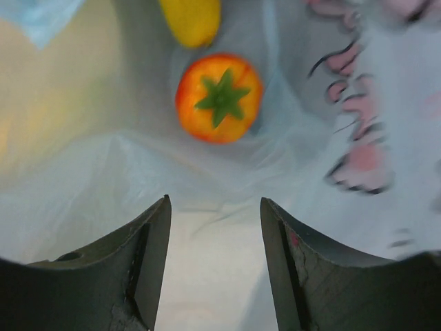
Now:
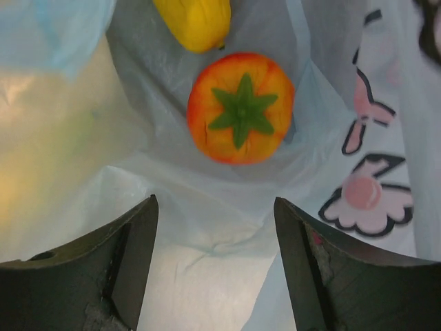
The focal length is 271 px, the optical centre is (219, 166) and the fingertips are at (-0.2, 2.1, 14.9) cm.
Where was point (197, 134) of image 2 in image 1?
[183, 112]
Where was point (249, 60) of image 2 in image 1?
[231, 60]
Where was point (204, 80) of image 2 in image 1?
[195, 68]
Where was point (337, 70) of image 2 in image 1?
[298, 80]
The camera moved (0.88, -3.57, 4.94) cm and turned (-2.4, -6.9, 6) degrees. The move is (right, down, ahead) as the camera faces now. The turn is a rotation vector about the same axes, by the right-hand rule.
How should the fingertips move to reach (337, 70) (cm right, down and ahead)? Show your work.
Match in image 1: (298, 80)
Lens distortion: small
Corrected for the turn = (298, 80) rotated by (2.4, 6.9, -6) degrees = (326, 53)
Parallax in y = 53 - 70 = -17 px
Pixels from centre = 53 - 166 = -113 px
Depth = (focal length * move down - pixels from centre * move ahead) / parallax = (271 * (-3.57) - (-113) * 4.94) / (-17) = (-967.47 - (-558.22)) / (-17) = -409.25 / (-17) = 24.1 cm
Right of the camera = (x - centre x) * depth / focal length = (337 - 219) * 24.1 / 271 = 10.5 cm
Down from the camera = (y - centre y) * depth / focal length = (70 - 166) * 24.1 / 271 = -8.5 cm
From the fingertips = (right, down, depth) - fingertips = (10.5, -8.5, 24.1) - (-0.2, 2.1, 14.9) = (10.7, -10.6, 9.2) cm
Between the fingers? no
